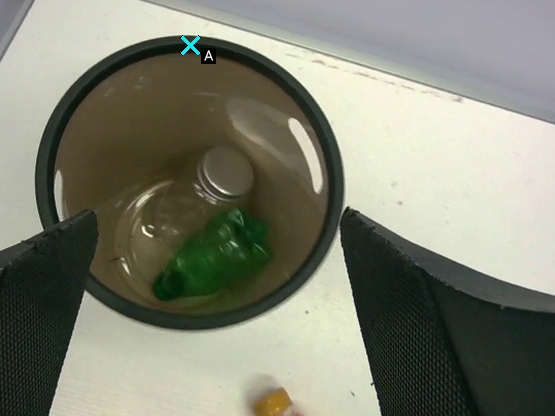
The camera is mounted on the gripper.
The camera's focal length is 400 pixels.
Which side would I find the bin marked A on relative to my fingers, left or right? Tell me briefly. Left, judging by the image.
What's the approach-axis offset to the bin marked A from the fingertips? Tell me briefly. 17.4 centimeters from the fingertips.
